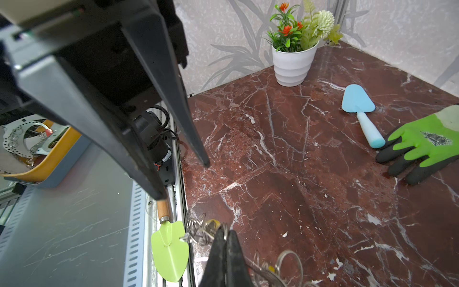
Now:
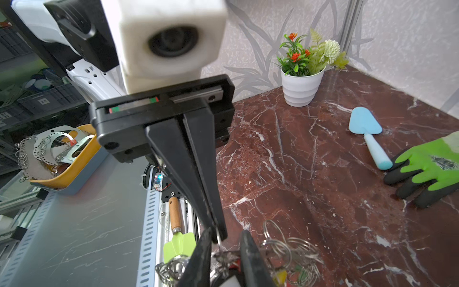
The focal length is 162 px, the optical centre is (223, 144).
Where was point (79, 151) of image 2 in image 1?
[56, 141]
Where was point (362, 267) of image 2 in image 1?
[353, 246]
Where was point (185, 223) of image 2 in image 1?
[174, 212]
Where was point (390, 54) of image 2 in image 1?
[385, 27]
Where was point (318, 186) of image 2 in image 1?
[309, 167]
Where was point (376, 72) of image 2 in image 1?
[370, 48]
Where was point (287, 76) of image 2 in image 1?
[278, 52]
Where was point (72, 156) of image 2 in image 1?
[49, 146]
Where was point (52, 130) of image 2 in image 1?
[24, 120]
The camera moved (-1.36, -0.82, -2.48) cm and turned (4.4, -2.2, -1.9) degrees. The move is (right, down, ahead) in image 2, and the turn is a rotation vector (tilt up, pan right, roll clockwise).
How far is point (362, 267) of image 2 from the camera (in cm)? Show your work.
Match in image 1: (353, 246)
Lens distortion: small, but non-square pixels can throw off triangulation
Estimated depth ≈ 27.9 cm
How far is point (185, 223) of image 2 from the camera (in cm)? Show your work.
Match in image 1: (174, 212)
Lens distortion: small, but non-square pixels can throw off triangulation
Estimated depth ≈ 39.2 cm
